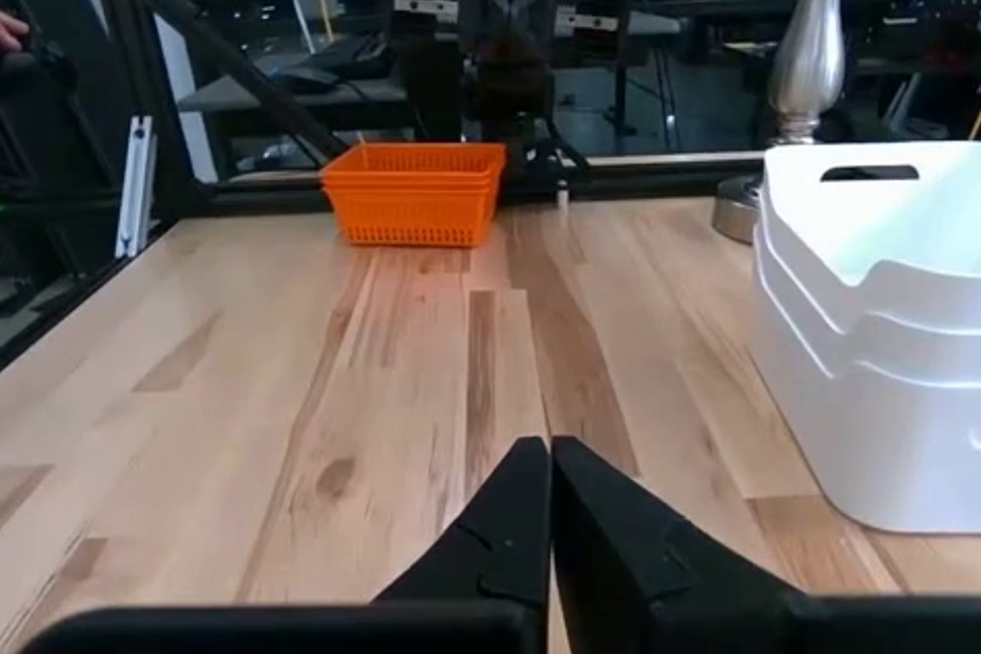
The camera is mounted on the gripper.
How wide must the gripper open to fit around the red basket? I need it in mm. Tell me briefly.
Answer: I'd estimate 150 mm.
